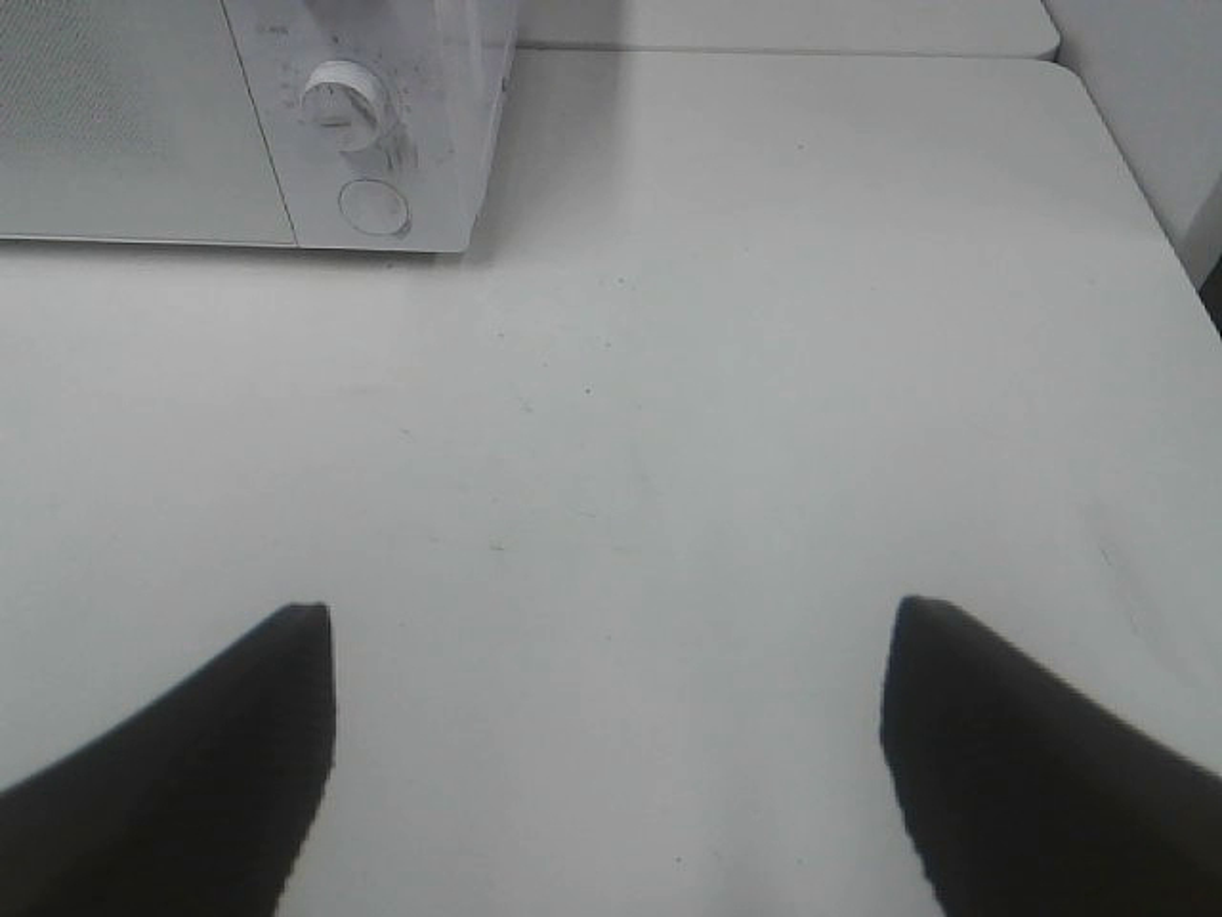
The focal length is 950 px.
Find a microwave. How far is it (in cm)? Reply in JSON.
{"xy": [210, 123], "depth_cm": 46.3}
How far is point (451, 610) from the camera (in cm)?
39.9
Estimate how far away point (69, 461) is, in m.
0.447
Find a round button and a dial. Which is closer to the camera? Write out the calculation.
Round button: pixel (371, 205), depth ≈ 49.6 cm
Dial: pixel (346, 100), depth ≈ 43.1 cm
Compare the depths: 43.1 < 49.6
Answer: dial
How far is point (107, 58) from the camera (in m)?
0.440
